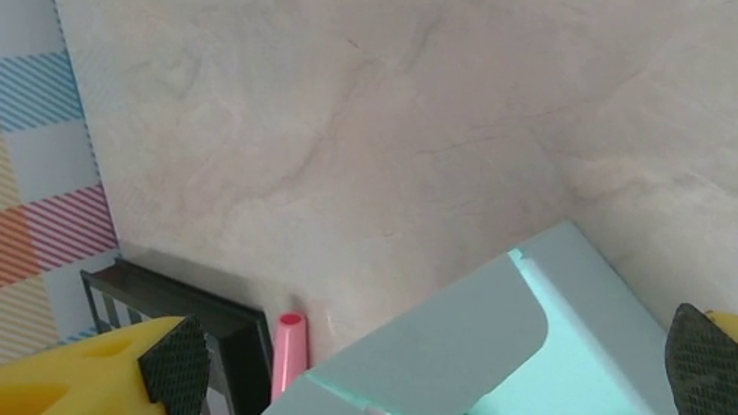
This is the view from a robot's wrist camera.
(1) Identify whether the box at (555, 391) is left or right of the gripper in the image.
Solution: right
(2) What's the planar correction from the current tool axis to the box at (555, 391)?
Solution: right 60 millimetres, then down 173 millimetres
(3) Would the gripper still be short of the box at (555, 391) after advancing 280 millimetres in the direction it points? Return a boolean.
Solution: false
